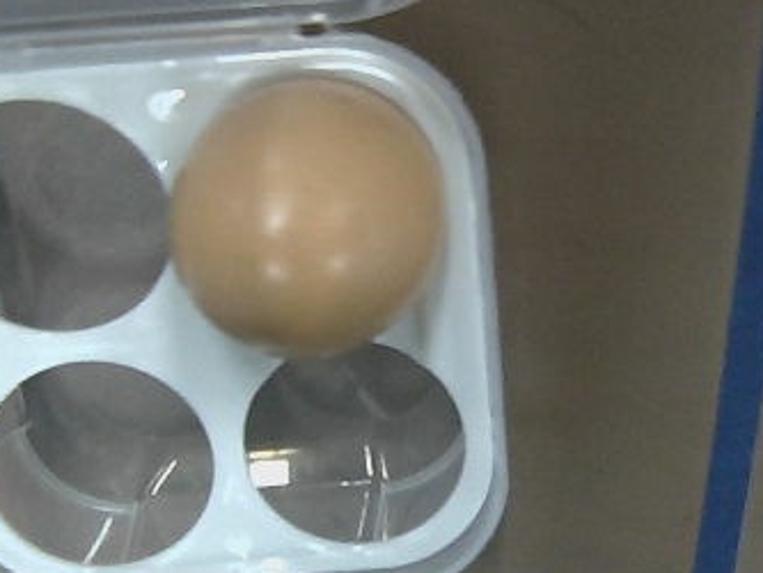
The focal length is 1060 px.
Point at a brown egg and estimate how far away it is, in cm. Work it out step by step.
Location: (310, 198)
Edge pixels: (214, 122), (402, 310)
Size in the image = sqrt((402 - 214)^2 + (310 - 122)^2) = 266 px
Real size ≈ 4.2 cm
Depth = focal length * real size / size in the image = 1060 * 4.2 / 266 = 16.7 cm
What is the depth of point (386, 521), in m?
0.21
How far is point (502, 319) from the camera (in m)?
0.22
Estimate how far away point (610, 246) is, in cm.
22.0
